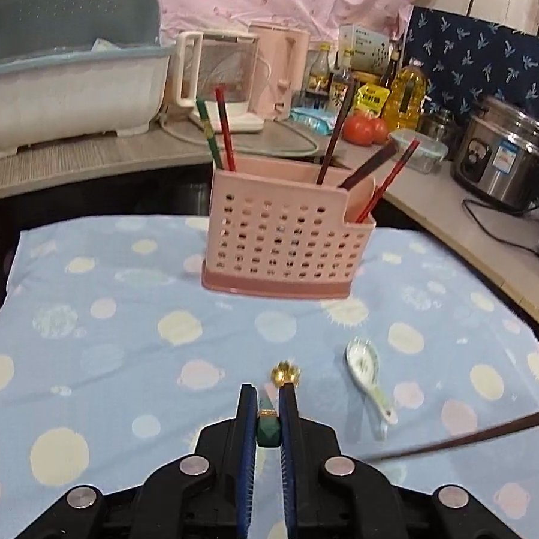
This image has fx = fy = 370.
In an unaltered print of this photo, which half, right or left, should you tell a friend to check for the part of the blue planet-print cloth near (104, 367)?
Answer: left
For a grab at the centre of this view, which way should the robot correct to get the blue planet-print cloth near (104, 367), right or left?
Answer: left
